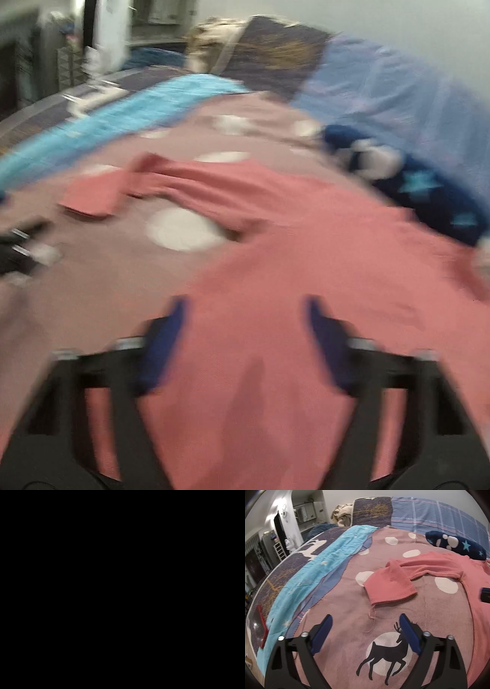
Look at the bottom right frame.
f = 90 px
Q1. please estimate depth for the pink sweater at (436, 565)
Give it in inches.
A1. 8.1

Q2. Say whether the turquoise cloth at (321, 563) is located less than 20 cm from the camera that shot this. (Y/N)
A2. N

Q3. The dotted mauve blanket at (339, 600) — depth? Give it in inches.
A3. 7.4

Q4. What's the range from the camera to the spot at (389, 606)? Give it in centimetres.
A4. 16.3

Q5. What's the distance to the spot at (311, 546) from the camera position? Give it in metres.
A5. 0.433

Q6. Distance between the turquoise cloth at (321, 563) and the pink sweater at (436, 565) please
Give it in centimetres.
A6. 35.1

